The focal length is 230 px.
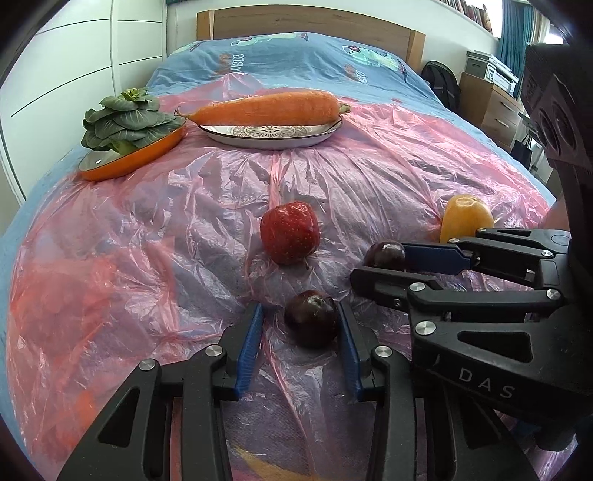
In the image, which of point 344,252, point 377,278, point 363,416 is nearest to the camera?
point 363,416

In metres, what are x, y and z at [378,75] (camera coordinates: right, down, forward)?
(0.376, -0.817, 0.781)

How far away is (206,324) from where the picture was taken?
3.69 inches

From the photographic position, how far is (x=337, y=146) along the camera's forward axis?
225mm

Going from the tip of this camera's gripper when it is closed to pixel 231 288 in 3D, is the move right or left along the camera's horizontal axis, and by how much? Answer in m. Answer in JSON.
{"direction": "left", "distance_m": 0.033}

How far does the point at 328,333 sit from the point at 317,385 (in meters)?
0.02

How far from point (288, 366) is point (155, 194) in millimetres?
151

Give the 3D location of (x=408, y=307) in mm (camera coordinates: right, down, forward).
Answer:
(47, 25, 87)

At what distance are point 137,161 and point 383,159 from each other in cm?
25.8

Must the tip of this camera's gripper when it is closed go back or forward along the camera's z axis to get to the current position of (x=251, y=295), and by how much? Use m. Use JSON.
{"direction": "back", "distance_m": 0.021}

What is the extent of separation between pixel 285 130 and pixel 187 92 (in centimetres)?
26.0

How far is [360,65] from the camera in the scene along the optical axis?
75.7 cm

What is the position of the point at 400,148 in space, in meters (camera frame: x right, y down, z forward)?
(0.119, -0.118, 0.227)

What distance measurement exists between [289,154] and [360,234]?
0.11 meters

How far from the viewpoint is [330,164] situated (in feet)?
0.62

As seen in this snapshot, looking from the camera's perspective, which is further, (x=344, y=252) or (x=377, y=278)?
(x=344, y=252)

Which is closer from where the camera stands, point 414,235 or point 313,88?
point 414,235

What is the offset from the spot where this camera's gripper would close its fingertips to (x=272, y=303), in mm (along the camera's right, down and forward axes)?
(-12, -8, -21)

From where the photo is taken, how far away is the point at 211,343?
0.291 feet

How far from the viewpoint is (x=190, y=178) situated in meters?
0.16

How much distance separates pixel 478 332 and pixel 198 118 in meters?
0.29

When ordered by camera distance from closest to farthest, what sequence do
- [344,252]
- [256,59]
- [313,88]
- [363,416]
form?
[363,416] < [344,252] < [313,88] < [256,59]

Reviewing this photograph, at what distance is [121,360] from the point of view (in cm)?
7.2

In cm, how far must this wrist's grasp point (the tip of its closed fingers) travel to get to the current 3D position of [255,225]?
5.7

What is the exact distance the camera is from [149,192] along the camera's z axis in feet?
0.48

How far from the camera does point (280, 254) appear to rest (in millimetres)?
122

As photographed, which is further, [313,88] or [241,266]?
[313,88]
